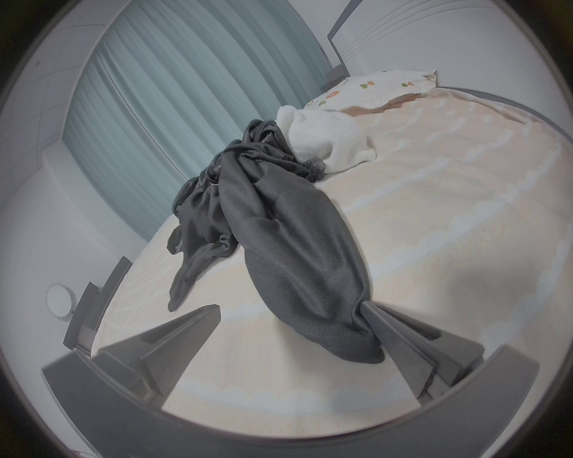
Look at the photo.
camera range to pixel (185, 230)	24 cm
pixel (266, 142) z-depth	22 cm
pixel (377, 222) distance from pixel (316, 225)	6 cm
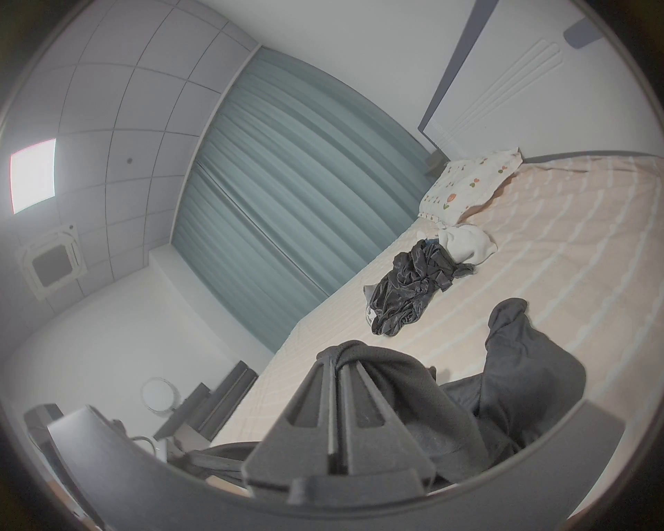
camera range to pixel (481, 223)	48 cm
pixel (349, 155) z-depth	146 cm
pixel (288, 304) distance from pixel (481, 223)	220 cm
